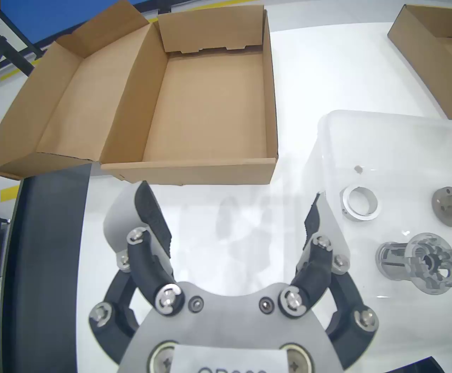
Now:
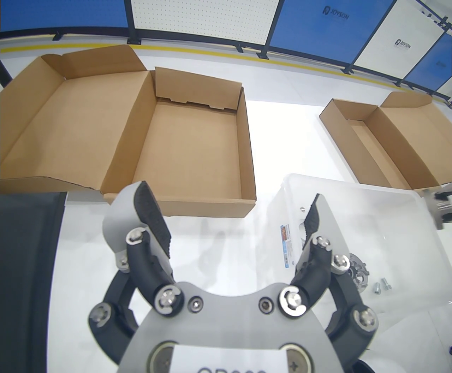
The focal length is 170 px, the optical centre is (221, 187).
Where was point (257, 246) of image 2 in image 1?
[288, 217]
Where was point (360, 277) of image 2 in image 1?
[443, 267]
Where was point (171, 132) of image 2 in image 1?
[184, 90]
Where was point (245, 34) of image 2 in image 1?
out of view
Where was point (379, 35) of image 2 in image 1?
out of view
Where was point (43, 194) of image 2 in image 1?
[73, 171]
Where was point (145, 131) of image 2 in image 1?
[155, 94]
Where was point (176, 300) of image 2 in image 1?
on the gripper
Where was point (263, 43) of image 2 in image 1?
out of view
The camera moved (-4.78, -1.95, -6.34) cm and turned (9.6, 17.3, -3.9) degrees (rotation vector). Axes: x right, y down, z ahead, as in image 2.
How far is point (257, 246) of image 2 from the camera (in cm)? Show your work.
Same point in image 1: (288, 217)
Lens distortion: small
With the camera's turn undone = (288, 217) rotated by (-9.6, -17.3, 3.9) degrees = (232, 247)
Disparity in x = 232 - 257 = -25 px
Pixels from centre = 232 - 221 = 11 px
Depth = (focal length * move right - pixels from centre * move ahead) / disparity = (170 * (-4.78) - 11 * (-6.34)) / (-25) = (-812.6 - (-69.74)) / (-25) = -742.86 / (-25) = 29.7 cm
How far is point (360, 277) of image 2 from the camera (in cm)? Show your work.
Same point in image 1: (443, 267)
Lens distortion: too large to triangulate
Depth by eye ≈ 23.9 cm
